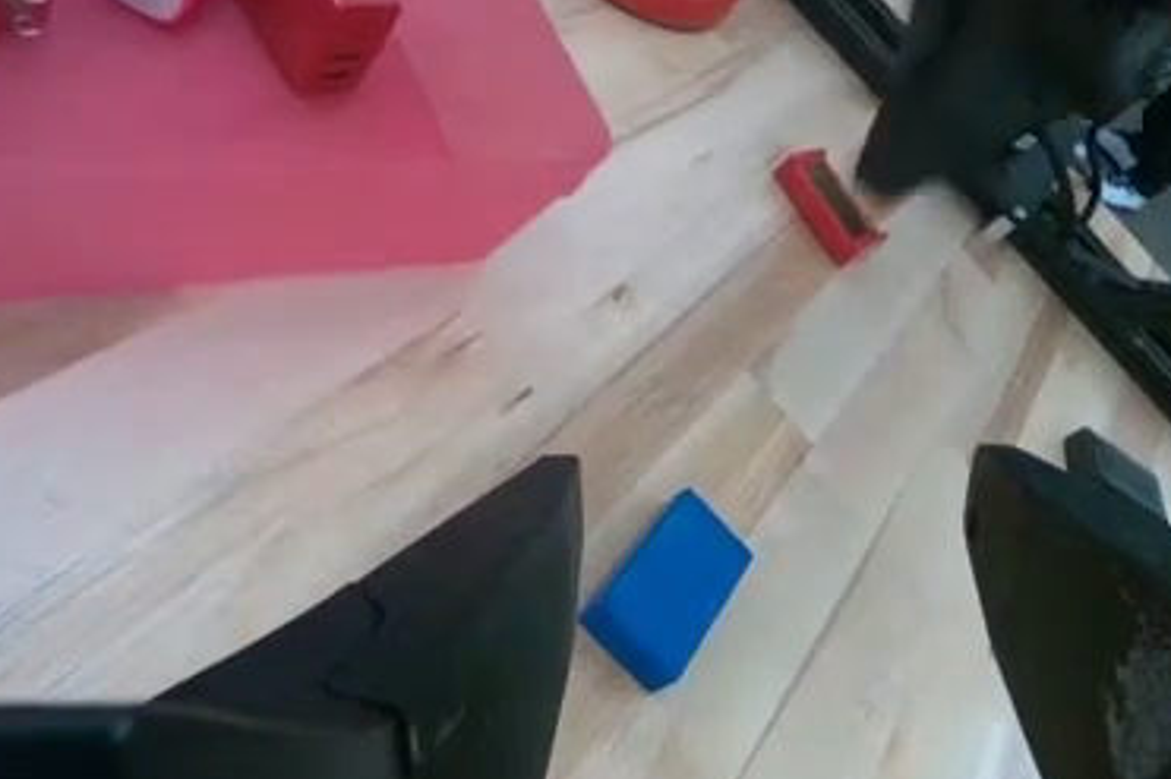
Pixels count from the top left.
the blue block width, estimated	0.03 m
the pink tray located at <4, 187> to the blue block located at <648, 619> straight line	0.21 m
